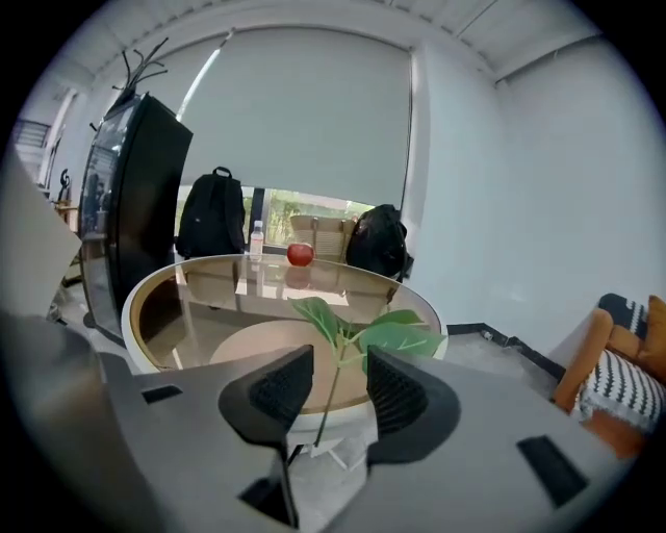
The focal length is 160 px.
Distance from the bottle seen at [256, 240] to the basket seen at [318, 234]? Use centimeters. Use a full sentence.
Measured point to point, the basket seen at [318, 234] and the bottle seen at [256, 240] are 34.2 cm apart.
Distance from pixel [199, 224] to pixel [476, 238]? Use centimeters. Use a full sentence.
Measured point to point, pixel [476, 238] and pixel [199, 224] are 162.5 cm apart.
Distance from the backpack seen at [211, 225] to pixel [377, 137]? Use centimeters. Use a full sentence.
Measured point to point, pixel [377, 137] and the backpack seen at [211, 225] are 112.0 cm apart.
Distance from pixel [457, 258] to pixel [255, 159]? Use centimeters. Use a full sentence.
Measured point to point, pixel [255, 159] and pixel [457, 258] are 139.5 cm apart.
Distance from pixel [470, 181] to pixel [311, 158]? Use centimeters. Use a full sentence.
Measured point to point, pixel [311, 158] and pixel [470, 181] are 103.1 cm apart.
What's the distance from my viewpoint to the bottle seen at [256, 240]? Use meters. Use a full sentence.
In camera coordinates, the bottle seen at [256, 240] has a depth of 0.785 m.
